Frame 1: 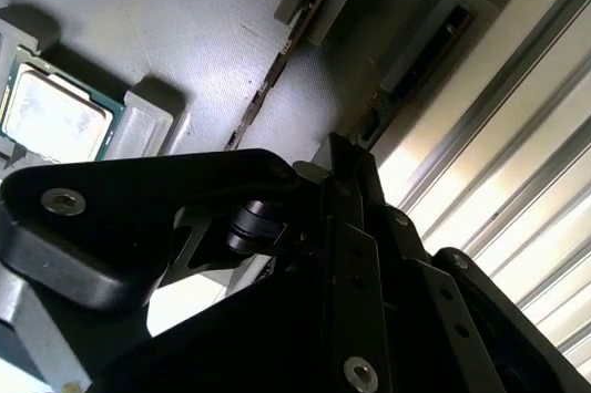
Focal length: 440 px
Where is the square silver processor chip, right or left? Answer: Left.
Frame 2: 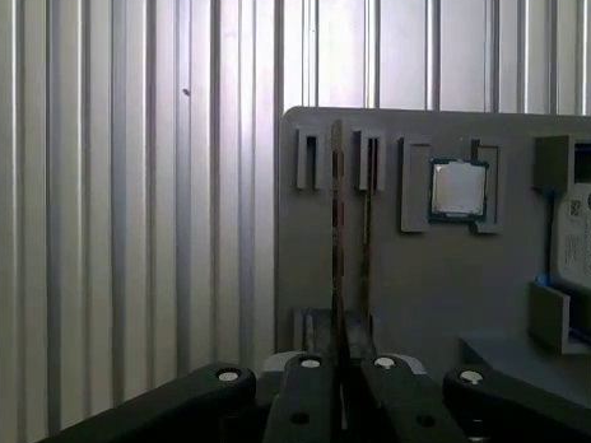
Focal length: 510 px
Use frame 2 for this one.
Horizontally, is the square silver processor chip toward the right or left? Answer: Right.
